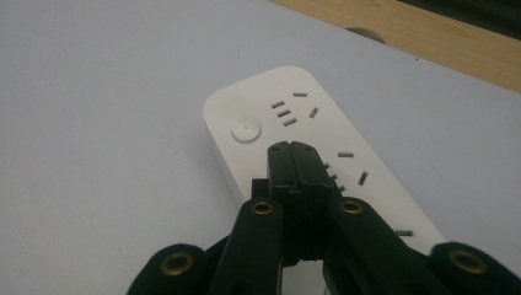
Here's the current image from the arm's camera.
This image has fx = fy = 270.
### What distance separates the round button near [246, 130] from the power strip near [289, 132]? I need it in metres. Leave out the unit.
0.021

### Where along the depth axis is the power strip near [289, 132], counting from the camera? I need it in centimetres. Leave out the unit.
13.4

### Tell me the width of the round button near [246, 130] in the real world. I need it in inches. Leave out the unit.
0.5

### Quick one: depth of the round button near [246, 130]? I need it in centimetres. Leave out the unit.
13.2

